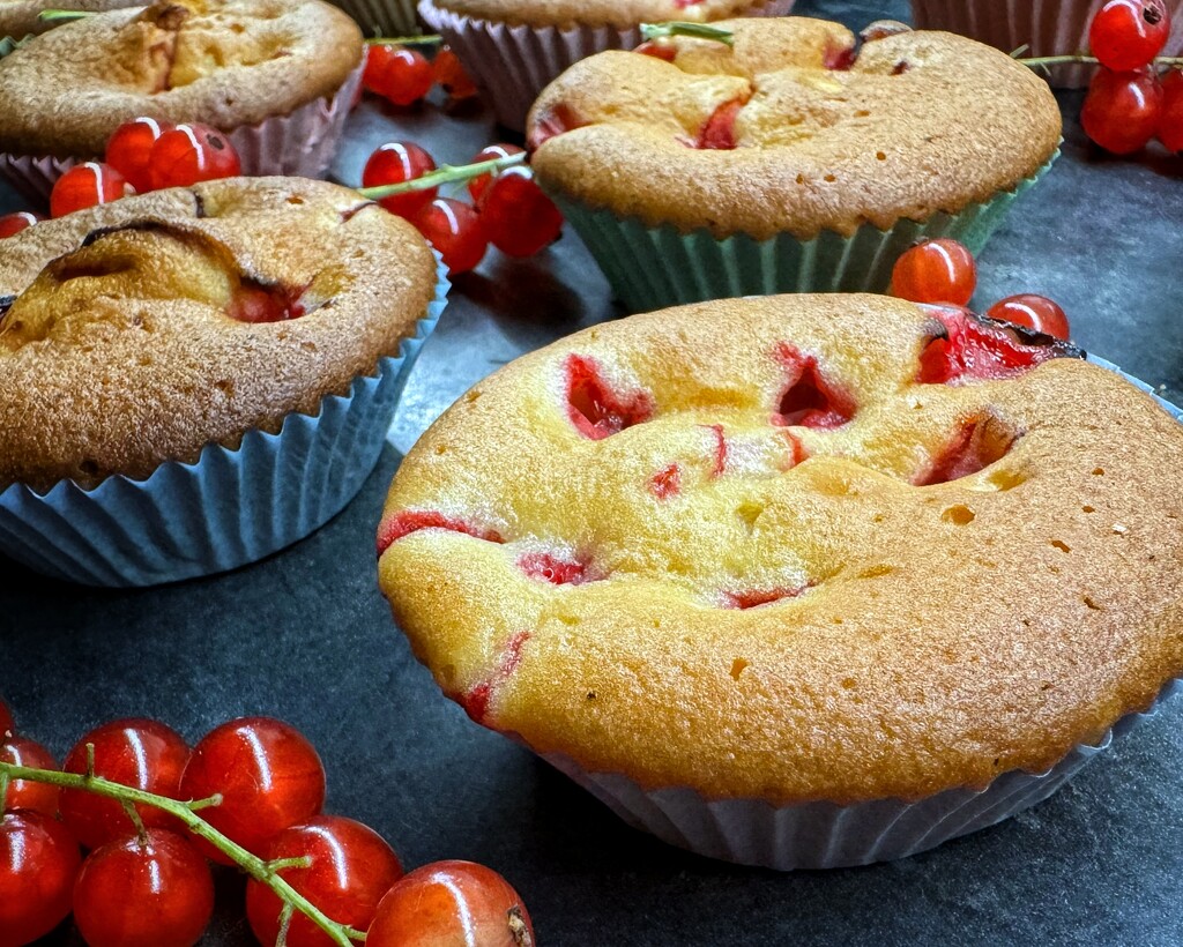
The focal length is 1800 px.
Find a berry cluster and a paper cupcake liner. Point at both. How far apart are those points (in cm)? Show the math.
Berry cluster: at (459, 220), depth ≈ 24.2 cm
Paper cupcake liner: at (763, 260), depth ≈ 22.1 cm
Gap across the image ≈ 4.0 cm
Depth gap = 24.2 − 22.1 = 2.1 cm
Distance = √(gap across the image² + depth gap²) = √(4.0² + 2.1²) = 4.5 cm
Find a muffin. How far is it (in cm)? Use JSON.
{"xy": [785, 155], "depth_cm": 21.9}
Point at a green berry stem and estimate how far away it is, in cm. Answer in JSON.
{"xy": [443, 177], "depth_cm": 23.5}
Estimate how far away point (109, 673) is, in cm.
20.4
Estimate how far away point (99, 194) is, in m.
0.236
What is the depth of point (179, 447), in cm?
19.7
